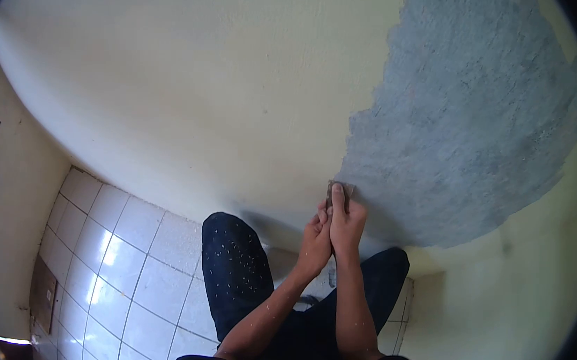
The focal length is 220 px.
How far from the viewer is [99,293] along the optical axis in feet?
2.555

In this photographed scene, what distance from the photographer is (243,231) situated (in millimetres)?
592

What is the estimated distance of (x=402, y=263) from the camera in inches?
23.26

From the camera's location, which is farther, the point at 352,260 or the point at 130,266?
the point at 130,266

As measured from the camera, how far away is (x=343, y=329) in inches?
13.68

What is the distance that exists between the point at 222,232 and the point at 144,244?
821 mm

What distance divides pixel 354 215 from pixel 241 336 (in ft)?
1.024

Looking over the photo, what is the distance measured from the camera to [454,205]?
34.7 centimetres

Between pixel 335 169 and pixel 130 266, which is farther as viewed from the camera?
pixel 130 266

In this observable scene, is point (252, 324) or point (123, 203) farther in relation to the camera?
point (123, 203)

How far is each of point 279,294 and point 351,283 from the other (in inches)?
5.31

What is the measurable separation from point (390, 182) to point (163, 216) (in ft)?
3.941

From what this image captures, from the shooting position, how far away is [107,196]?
108.9 centimetres

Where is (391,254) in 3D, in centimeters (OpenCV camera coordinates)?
(35.2, 25.3, 63.9)

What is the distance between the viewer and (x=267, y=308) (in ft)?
1.152

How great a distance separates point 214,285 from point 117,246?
39.22 inches

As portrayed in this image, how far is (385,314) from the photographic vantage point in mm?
510

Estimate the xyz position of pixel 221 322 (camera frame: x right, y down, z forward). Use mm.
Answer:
(-166, 367, 442)

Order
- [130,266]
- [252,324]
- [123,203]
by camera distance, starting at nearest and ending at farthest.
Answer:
[252,324], [130,266], [123,203]

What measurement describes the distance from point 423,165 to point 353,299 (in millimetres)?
271

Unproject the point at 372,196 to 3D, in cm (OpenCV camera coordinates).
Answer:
(16.5, 3.2, 40.1)

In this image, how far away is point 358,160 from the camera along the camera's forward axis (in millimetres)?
321

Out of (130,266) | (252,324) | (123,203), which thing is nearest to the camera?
(252,324)
